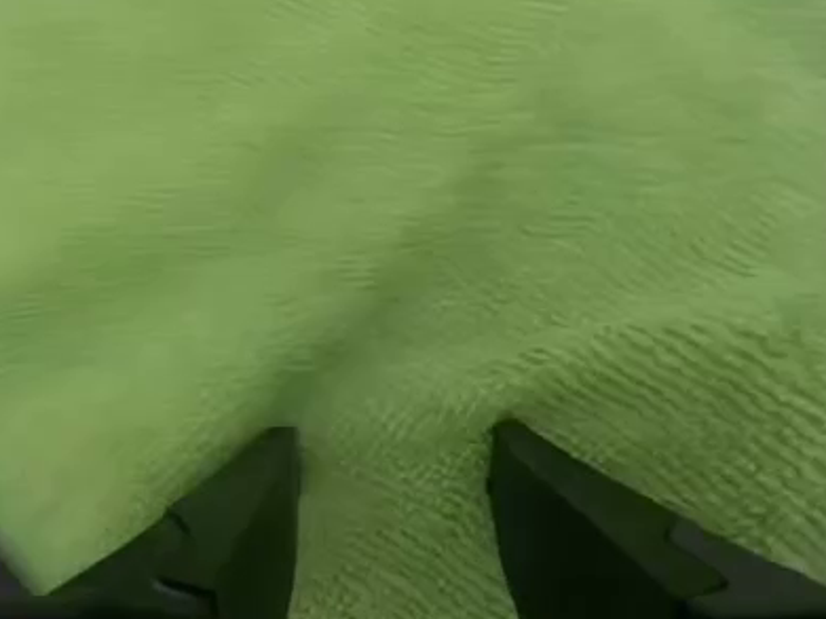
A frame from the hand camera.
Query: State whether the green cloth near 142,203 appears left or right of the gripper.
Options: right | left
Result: left
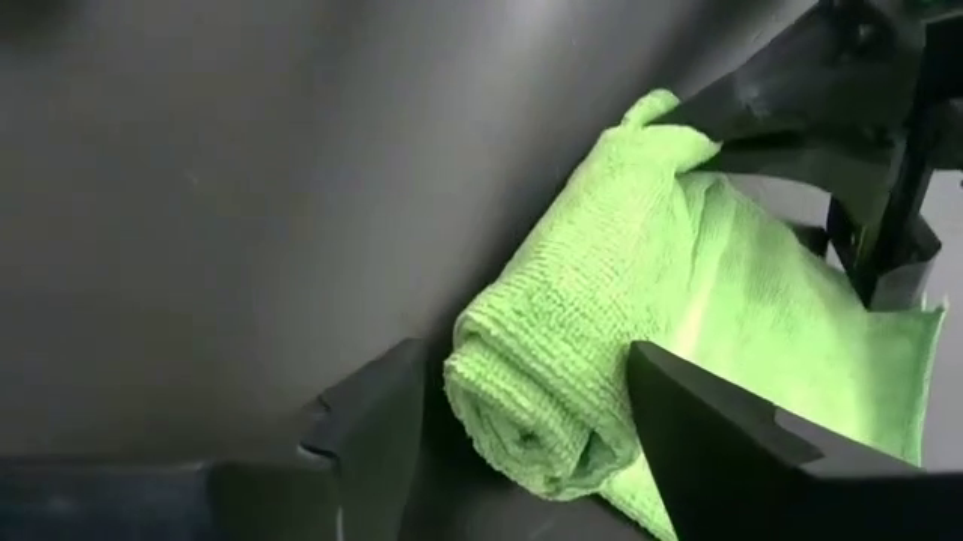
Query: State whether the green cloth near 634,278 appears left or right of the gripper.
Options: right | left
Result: right
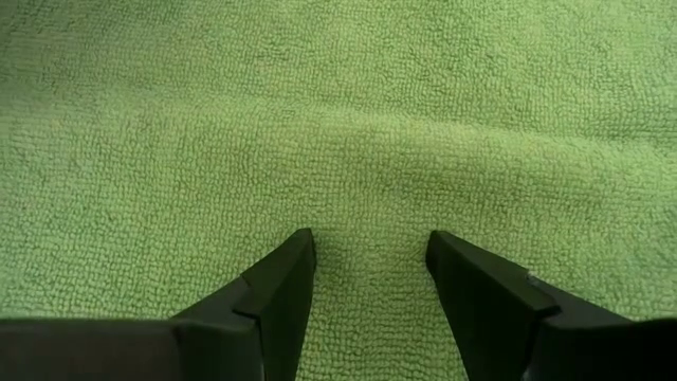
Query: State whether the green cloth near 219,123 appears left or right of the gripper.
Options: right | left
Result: left
